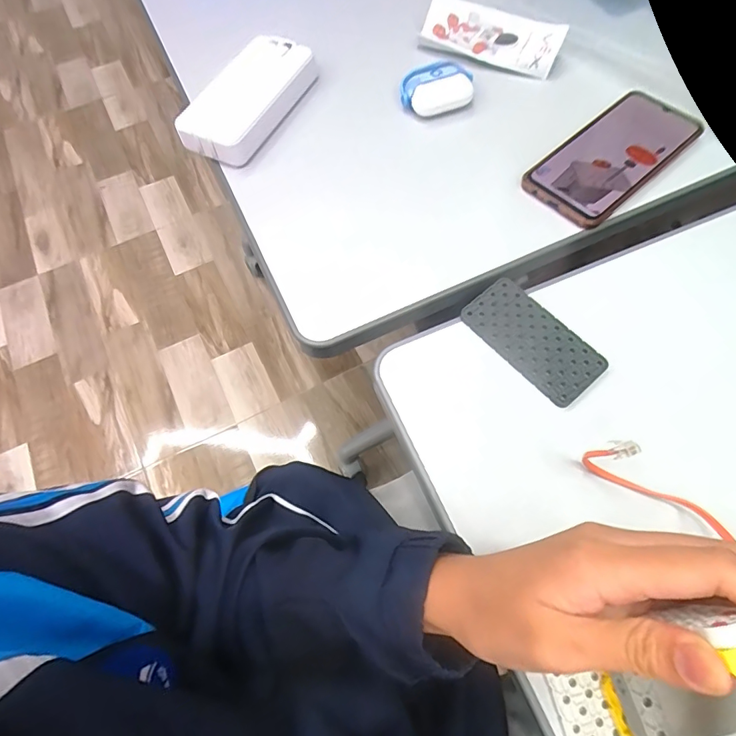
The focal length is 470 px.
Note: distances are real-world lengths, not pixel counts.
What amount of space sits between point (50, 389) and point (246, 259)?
521 millimetres

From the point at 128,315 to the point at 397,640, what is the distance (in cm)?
106.6

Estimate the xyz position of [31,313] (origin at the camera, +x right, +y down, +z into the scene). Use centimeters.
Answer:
(-77.1, -12.6, 106.5)

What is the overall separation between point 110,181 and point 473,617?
1.431 meters

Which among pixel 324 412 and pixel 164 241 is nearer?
pixel 324 412

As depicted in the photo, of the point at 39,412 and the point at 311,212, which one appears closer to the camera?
the point at 311,212

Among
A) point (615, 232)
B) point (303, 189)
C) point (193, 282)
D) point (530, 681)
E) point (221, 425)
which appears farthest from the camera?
point (193, 282)

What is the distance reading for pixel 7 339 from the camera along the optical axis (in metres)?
1.042

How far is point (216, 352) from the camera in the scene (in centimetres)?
104.6

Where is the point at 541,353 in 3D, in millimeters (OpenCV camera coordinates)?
(123, -11, 330)

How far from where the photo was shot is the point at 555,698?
0.810 feet

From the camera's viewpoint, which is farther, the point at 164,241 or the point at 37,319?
the point at 164,241

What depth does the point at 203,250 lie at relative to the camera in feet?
3.812

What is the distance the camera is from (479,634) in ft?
0.660

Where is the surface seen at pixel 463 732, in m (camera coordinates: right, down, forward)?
(0.070, 0.267, 0.341)

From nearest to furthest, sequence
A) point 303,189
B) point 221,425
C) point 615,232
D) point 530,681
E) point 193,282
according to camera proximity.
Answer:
point 530,681, point 615,232, point 303,189, point 221,425, point 193,282

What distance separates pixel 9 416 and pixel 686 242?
49.28 inches

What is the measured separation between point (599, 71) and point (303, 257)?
0.354 metres

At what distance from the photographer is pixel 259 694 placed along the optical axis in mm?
280

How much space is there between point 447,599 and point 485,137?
0.418m

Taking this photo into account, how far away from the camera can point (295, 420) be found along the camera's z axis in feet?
3.216

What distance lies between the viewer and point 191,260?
3.844 feet

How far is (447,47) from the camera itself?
0.474 metres
